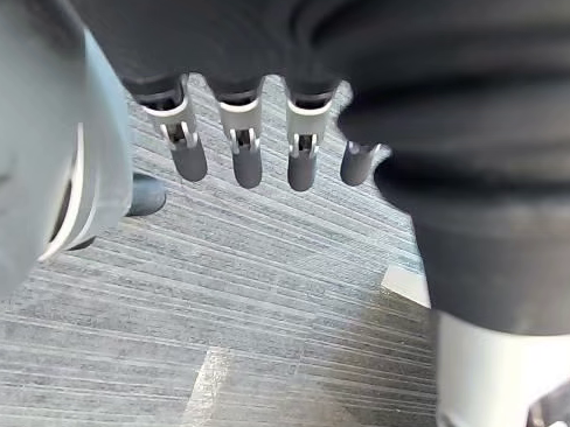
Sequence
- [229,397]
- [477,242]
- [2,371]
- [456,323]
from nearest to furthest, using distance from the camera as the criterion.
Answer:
[477,242] < [456,323] < [2,371] < [229,397]

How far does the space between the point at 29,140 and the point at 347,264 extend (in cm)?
69.6

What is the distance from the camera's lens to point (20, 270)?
18.2 cm

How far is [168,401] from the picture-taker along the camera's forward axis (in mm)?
671

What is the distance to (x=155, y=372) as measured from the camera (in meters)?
0.652

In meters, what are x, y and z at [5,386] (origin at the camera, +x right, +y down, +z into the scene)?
(-0.441, 0.274, 0.559)

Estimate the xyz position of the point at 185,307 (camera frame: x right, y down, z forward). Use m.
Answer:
(-0.184, 0.174, 0.653)

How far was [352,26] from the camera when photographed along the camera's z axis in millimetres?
62

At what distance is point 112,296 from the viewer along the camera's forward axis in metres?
0.601

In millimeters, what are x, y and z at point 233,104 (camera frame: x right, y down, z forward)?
(-22, -48, 156)

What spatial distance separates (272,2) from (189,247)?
0.602 m

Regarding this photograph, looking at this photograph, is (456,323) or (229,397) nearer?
(456,323)

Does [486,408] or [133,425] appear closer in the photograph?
[486,408]

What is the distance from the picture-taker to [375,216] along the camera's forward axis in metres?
0.792

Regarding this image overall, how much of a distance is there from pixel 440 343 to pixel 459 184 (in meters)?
0.055

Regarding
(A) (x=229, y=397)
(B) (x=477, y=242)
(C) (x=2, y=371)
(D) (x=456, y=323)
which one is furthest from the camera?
(A) (x=229, y=397)

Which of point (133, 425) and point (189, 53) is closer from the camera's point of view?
point (189, 53)

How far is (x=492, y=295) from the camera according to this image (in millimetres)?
74

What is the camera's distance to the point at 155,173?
597mm

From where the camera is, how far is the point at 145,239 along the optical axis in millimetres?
606

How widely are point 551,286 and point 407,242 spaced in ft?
2.689

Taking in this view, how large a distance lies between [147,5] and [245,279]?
0.632 metres
